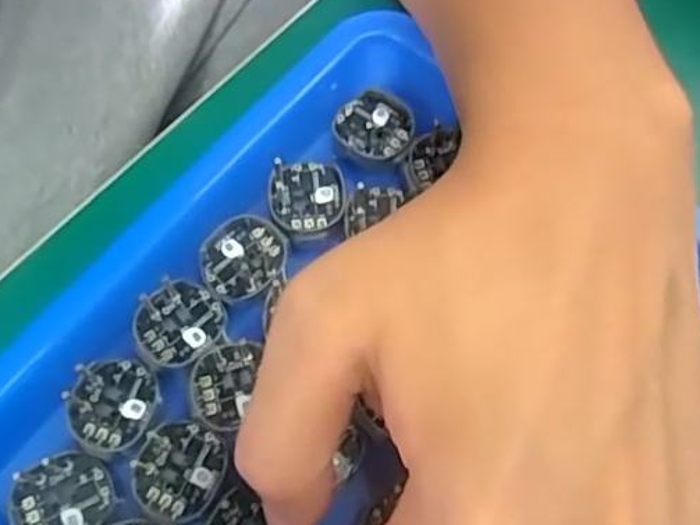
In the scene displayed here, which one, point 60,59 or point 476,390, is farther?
point 60,59

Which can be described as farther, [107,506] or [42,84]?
[42,84]

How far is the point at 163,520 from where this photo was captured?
0.722 ft

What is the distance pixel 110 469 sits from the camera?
0.735ft

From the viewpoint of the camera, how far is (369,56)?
26.2 cm

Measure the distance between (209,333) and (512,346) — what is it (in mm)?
109

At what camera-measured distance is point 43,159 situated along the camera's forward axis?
1.258ft

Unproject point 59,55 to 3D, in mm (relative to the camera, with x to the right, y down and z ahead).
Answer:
(-155, -110, 395)

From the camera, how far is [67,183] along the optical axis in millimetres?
381

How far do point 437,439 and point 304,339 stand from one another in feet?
0.110

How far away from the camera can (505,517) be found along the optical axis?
0.471 ft

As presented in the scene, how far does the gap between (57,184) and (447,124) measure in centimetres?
21.8

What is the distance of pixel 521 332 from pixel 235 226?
0.115 m

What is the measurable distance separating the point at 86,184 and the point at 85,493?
0.654 ft

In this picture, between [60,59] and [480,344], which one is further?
[60,59]

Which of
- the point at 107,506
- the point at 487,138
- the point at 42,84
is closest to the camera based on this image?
the point at 487,138

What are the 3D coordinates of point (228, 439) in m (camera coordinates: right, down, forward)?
(-0.035, 0.050, 0.227)

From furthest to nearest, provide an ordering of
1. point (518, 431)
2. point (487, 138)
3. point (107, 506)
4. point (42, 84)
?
1. point (42, 84)
2. point (107, 506)
3. point (487, 138)
4. point (518, 431)

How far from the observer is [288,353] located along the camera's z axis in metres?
0.165

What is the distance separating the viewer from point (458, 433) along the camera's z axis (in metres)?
0.150

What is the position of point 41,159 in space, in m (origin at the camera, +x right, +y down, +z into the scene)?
(-0.158, -0.053, 0.383)

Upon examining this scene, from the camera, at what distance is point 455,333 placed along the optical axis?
6.22 inches

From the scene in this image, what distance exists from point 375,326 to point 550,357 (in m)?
0.035
